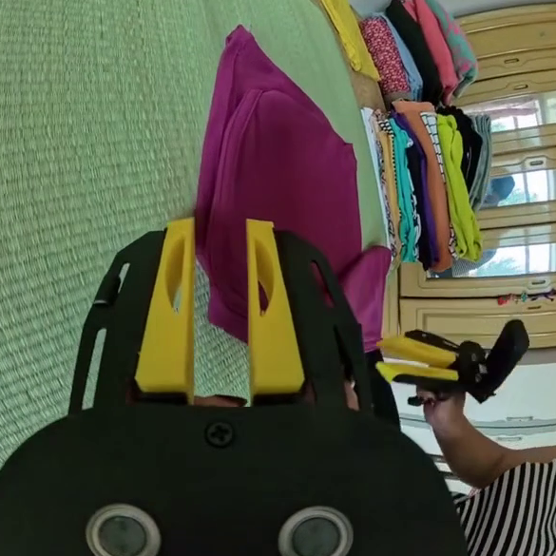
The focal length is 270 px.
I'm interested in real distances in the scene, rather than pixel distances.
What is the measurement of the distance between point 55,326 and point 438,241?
2.212 ft

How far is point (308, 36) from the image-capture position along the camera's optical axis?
12.68 inches

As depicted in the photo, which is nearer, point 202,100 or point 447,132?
point 202,100

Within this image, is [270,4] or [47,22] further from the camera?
[270,4]

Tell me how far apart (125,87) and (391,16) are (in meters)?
1.056

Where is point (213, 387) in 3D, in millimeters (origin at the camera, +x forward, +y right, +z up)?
(178, -42, -77)

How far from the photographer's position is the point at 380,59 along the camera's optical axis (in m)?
0.673

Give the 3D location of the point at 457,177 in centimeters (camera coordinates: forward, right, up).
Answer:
(49.9, 40.3, 19.5)

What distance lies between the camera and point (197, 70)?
15.1 centimetres

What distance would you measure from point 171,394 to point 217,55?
0.236 m

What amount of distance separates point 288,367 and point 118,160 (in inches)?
5.03

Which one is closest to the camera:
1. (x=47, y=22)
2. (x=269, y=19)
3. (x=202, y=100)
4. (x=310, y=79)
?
(x=47, y=22)

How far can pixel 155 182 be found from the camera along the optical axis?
0.442 ft

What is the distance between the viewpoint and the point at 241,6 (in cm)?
18.9

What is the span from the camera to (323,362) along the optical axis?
7.5 cm

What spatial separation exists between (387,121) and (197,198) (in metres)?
0.529

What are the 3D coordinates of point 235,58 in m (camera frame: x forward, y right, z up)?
(0.174, -0.027, 0.182)

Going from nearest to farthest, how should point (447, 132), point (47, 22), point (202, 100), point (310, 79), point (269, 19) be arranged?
point (47, 22) → point (202, 100) → point (269, 19) → point (310, 79) → point (447, 132)

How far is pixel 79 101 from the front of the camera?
8.9 cm

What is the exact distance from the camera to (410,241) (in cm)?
58.0

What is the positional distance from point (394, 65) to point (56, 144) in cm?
99.4

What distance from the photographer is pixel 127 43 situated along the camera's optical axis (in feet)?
0.339

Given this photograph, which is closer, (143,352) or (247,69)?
(143,352)
